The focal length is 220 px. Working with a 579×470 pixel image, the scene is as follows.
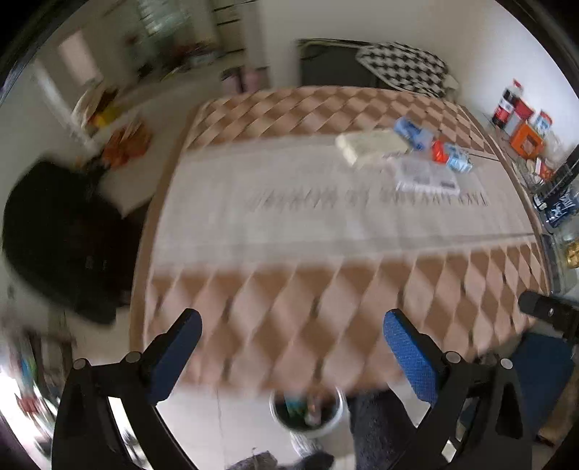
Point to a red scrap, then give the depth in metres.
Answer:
(439, 152), 0.340 metres

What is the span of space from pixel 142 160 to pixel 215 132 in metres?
1.60

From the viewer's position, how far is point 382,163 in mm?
339

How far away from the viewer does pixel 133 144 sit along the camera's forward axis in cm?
138.3

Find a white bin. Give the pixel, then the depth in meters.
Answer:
(307,410), 0.593 meters

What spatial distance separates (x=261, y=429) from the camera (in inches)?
28.08

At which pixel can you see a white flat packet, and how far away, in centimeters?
(369, 145), 36.0 centimeters

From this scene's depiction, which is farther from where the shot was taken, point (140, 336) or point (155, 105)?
point (155, 105)

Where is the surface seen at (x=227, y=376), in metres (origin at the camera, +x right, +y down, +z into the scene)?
(-0.076, 0.155, 0.224)

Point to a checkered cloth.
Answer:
(398, 65)

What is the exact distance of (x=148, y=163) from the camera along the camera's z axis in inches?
56.84

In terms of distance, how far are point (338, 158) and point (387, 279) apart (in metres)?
0.21

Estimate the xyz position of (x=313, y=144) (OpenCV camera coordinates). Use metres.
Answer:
(0.040, -0.182, 0.368)

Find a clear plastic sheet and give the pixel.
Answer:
(425, 177)

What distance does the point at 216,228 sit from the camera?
307mm

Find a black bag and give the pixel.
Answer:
[65,239]

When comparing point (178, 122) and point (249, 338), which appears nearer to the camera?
point (249, 338)

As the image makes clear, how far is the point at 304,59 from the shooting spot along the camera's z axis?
85.5cm

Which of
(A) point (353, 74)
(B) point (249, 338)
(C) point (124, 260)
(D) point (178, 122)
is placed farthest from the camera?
(D) point (178, 122)

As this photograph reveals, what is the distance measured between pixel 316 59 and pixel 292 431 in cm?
159.5

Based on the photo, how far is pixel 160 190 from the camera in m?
0.35

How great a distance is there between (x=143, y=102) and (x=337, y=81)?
2.80 metres

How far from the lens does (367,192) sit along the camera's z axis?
31.5cm
